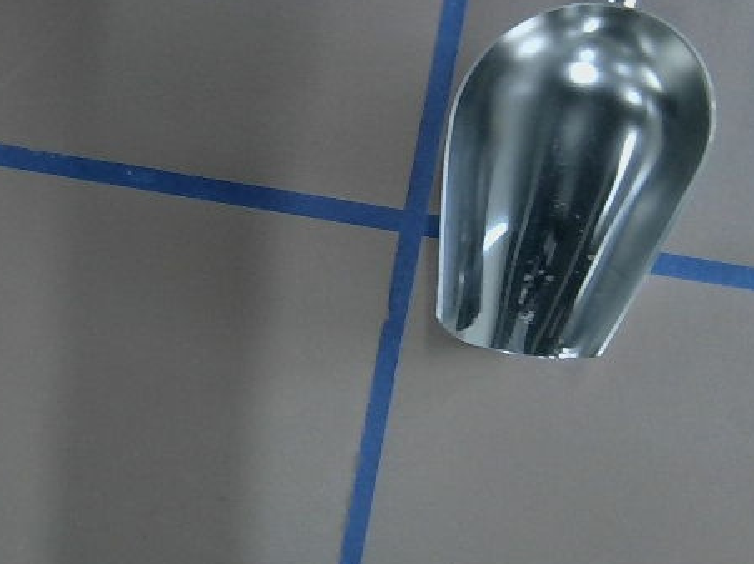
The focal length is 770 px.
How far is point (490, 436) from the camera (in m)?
0.344
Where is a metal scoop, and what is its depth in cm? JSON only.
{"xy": [580, 122], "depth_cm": 29.6}
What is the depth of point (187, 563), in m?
0.355
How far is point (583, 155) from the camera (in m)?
0.299
